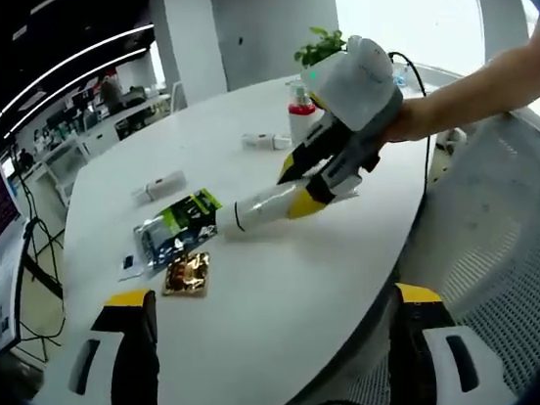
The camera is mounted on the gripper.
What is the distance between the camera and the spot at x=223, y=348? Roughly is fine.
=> 170 mm
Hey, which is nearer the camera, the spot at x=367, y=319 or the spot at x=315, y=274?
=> the spot at x=367, y=319
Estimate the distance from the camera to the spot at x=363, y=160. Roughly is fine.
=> 184 mm
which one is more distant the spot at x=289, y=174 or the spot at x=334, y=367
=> the spot at x=289, y=174
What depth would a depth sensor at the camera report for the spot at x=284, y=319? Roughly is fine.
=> 190 mm
